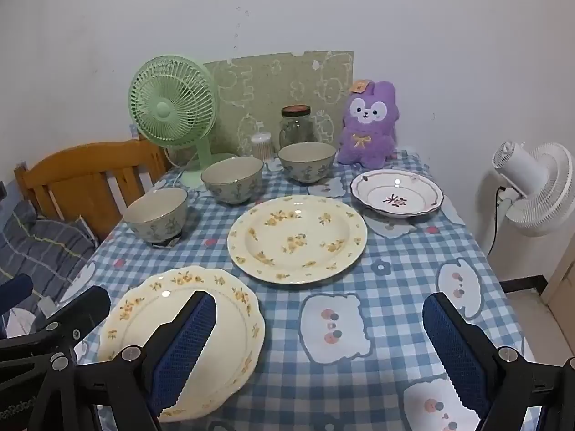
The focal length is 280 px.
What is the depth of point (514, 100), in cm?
65.3
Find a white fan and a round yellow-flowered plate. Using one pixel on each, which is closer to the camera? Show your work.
White fan: pixel (544, 178), depth ≈ 56.9 cm
Round yellow-flowered plate: pixel (294, 239), depth ≈ 44.2 cm
Compare the depths: 44.2 < 56.9
Closer: round yellow-flowered plate
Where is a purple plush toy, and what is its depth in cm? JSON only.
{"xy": [370, 116], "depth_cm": 61.9}
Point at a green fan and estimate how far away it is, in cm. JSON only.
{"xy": [172, 95], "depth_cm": 46.0}
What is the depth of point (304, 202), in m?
0.486
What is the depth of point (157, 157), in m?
0.731
